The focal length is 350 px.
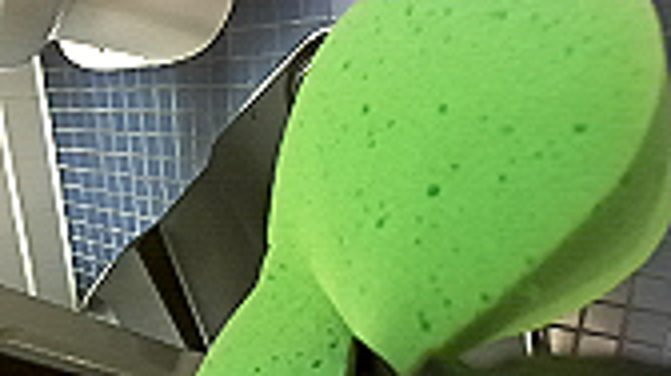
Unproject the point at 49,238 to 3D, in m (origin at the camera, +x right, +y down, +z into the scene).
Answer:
(-0.803, 0.136, 1.008)

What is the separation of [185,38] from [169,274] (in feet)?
1.389

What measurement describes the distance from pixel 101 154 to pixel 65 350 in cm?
77.3

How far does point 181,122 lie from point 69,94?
39.3 centimetres

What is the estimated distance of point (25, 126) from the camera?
0.922 m

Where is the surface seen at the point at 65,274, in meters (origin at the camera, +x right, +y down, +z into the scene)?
(-0.792, 0.253, 1.056)

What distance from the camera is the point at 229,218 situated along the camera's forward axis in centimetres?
42.5

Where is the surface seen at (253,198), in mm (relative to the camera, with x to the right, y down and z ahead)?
(-79, 8, 384)

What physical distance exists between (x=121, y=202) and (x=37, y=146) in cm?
31.3

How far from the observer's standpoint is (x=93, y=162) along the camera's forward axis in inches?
35.69

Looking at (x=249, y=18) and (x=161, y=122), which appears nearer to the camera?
(x=249, y=18)

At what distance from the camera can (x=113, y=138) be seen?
0.852 metres

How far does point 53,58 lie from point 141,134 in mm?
350

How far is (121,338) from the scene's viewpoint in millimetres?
269

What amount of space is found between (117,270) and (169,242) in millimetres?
89

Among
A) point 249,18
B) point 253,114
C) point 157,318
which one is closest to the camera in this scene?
point 253,114

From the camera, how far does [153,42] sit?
62.2 cm

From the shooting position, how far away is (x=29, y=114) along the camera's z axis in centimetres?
92.5

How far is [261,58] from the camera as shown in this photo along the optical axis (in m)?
0.628

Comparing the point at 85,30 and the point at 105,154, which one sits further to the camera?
the point at 105,154

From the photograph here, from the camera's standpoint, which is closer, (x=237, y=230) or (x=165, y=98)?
(x=237, y=230)

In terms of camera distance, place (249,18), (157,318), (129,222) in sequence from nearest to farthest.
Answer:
(157,318), (249,18), (129,222)

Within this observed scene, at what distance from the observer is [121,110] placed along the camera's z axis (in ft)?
2.686
